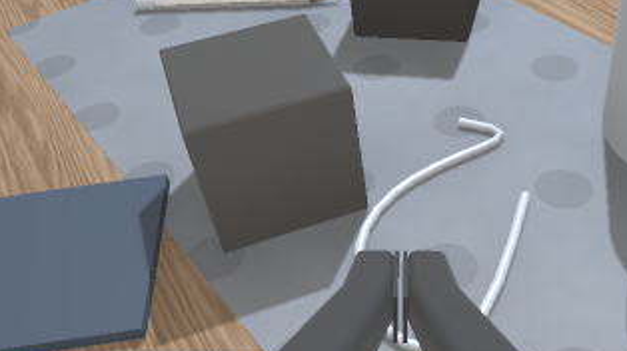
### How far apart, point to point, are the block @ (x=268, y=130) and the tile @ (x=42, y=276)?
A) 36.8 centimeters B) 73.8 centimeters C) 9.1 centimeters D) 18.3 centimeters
C) 9.1 centimeters

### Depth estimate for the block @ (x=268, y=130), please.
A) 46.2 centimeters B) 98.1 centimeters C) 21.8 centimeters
C) 21.8 centimeters

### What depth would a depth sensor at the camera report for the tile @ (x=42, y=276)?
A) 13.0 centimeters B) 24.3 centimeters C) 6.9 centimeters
B) 24.3 centimeters

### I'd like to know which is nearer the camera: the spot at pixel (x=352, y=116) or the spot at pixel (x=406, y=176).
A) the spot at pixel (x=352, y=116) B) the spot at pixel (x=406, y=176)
A) the spot at pixel (x=352, y=116)

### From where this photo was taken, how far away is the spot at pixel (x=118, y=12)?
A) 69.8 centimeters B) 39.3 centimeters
B) 39.3 centimeters

